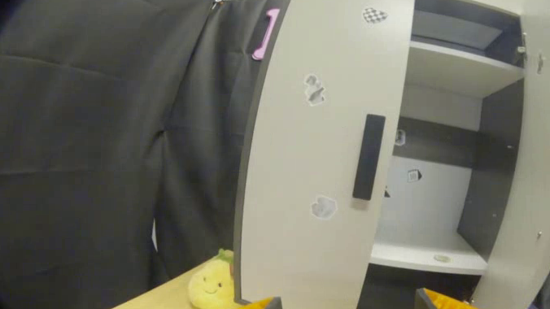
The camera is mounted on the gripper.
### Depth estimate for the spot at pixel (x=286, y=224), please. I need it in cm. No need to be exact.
49 centimetres

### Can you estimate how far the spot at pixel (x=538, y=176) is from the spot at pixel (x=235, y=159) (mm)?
1033 millimetres

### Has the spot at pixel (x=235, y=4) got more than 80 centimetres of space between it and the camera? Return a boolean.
true

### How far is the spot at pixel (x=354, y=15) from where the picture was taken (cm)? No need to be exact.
44 centimetres

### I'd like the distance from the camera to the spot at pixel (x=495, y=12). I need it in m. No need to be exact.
0.33 metres

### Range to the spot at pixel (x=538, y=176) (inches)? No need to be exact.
10 inches

